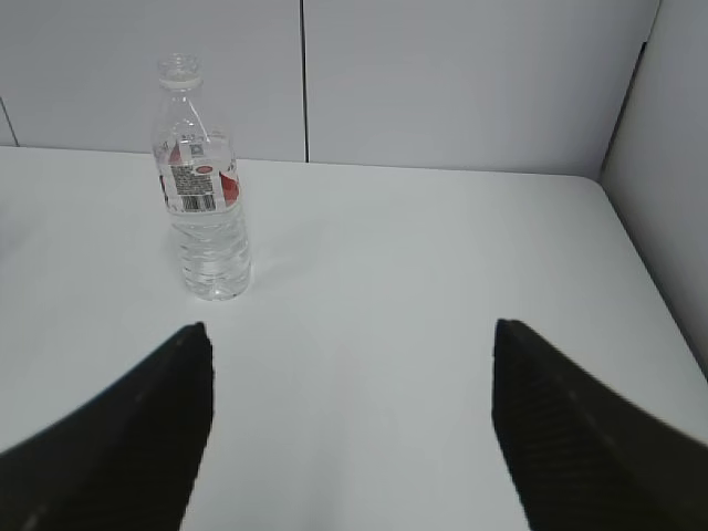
The front-to-back separation from the surface at (341, 352) back to the surface at (386, 248) is 11.8cm.
The surface at (391, 218) and the surface at (72, 487) differ in depth, and the closer of them is the surface at (72, 487).
By my estimate, the surface at (458, 416) is 42.5cm from the camera.
